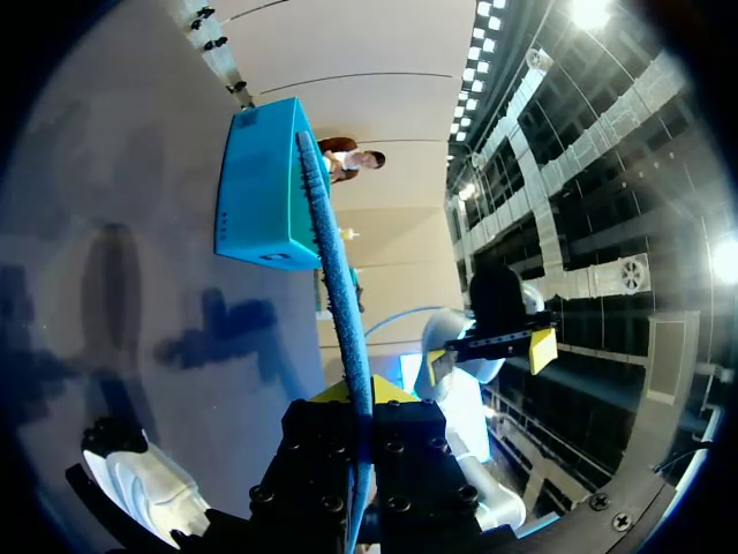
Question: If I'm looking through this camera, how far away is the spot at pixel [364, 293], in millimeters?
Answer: 2452 millimeters

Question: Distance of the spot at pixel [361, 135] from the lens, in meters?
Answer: 2.04 meters

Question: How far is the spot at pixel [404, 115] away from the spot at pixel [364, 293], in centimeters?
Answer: 177 centimeters

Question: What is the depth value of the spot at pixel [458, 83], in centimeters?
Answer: 140 centimeters

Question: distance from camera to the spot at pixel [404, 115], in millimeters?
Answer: 1800 millimeters

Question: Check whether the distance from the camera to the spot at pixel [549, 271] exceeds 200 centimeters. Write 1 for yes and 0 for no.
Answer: 1

